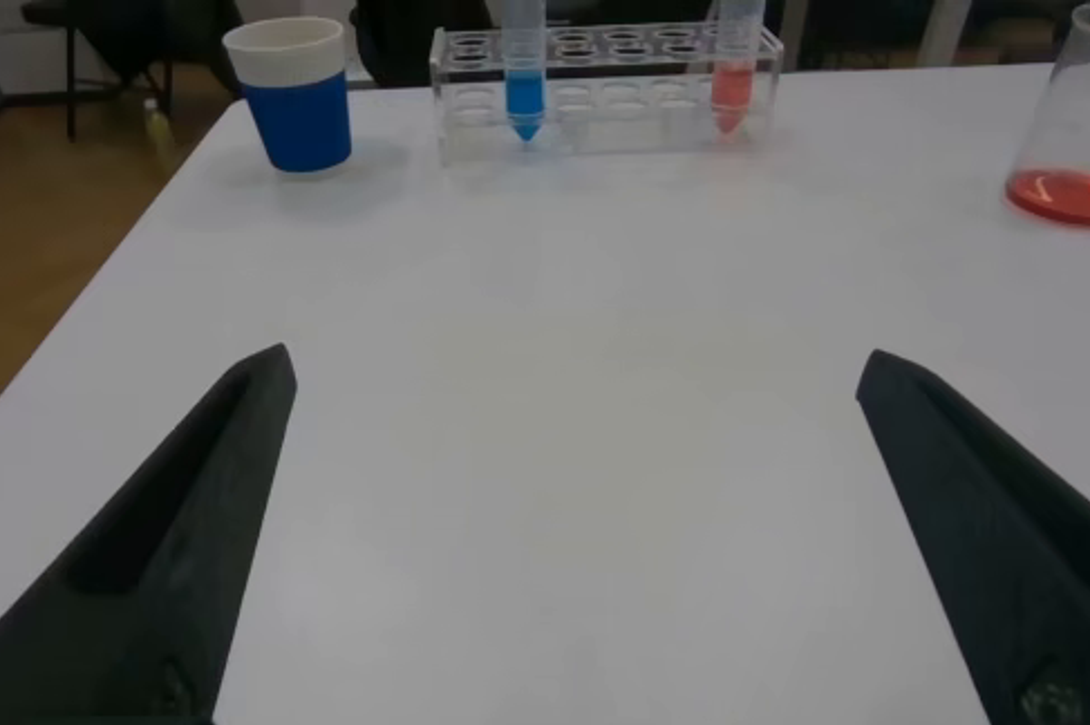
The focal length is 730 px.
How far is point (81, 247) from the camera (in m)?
1.897
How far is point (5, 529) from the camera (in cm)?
28.6
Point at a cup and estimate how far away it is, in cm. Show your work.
Location: (287, 52)
Edges: (246, 99), (346, 92)
Span in pixels = sqrt((346 - 246)**2 + (99 - 92)**2) = 100 px
True span ~ 6.5 cm
Depth = focal length * true span / span in pixels = 730 * 6.5 / 100 = 47.5 cm
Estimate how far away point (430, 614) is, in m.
0.253
